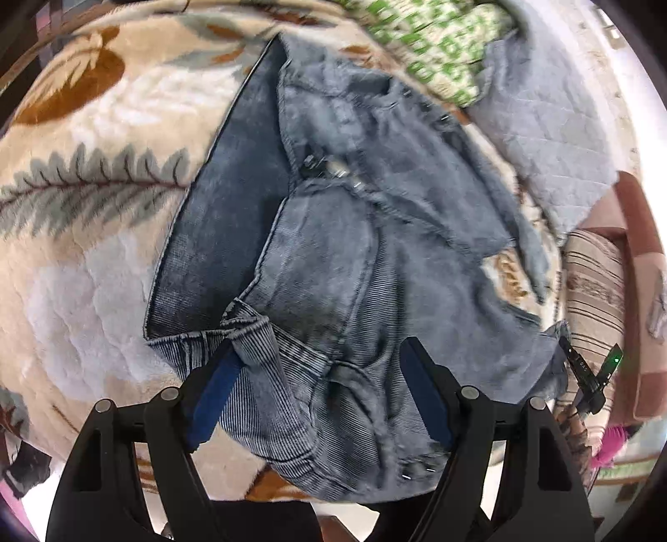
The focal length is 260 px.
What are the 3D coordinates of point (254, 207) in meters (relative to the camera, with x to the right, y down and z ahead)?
(-0.038, -0.038, 0.142)

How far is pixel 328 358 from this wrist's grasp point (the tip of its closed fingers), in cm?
1.4

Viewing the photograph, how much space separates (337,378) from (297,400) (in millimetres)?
26

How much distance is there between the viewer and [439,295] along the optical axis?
0.643 feet

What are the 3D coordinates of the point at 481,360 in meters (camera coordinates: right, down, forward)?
(0.171, 0.093, 0.223)

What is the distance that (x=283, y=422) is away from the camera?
0.354 feet

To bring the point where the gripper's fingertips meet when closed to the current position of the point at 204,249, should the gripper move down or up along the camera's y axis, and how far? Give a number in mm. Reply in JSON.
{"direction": "up", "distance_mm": 47}

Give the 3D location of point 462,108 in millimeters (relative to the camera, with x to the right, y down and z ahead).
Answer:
(293, -341, 392)

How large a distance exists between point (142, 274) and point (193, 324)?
0.139 feet

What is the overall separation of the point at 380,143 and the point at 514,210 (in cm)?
28.8

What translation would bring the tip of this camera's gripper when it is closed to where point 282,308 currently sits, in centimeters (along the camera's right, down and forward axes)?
(-2.0, -1.6, 0.1)

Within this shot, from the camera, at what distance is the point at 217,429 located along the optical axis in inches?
4.72

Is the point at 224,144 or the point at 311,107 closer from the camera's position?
the point at 224,144

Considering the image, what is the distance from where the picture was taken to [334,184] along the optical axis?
15.6 centimetres

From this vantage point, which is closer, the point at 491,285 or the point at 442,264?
the point at 442,264

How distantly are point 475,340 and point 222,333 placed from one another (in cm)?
23.6

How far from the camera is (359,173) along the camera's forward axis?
0.180 m

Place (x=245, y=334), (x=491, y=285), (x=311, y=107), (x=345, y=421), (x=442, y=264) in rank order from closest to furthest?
1. (x=245, y=334)
2. (x=345, y=421)
3. (x=311, y=107)
4. (x=442, y=264)
5. (x=491, y=285)

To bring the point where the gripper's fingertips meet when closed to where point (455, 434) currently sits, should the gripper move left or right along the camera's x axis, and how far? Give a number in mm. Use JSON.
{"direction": "right", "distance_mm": 39}

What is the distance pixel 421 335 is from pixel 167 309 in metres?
0.162

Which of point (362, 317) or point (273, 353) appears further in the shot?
point (362, 317)

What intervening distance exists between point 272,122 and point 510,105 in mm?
474

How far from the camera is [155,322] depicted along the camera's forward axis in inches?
4.24

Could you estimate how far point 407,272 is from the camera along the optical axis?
0.593ft

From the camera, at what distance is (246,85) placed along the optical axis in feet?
0.540

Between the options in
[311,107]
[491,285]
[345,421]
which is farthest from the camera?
[491,285]

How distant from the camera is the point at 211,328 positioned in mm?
119
